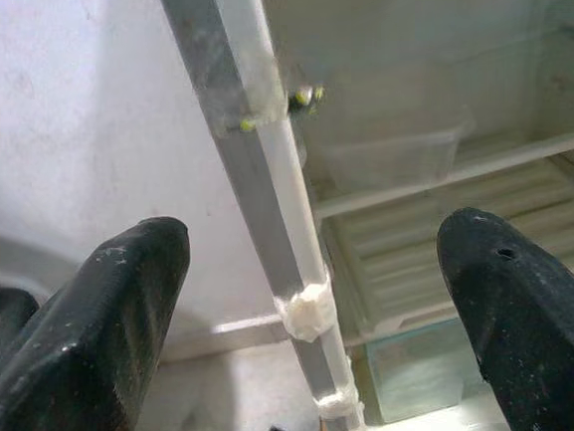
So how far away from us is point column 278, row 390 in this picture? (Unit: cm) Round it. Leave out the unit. 87
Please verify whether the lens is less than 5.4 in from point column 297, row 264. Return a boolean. False
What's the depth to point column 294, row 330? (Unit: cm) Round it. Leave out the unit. 24
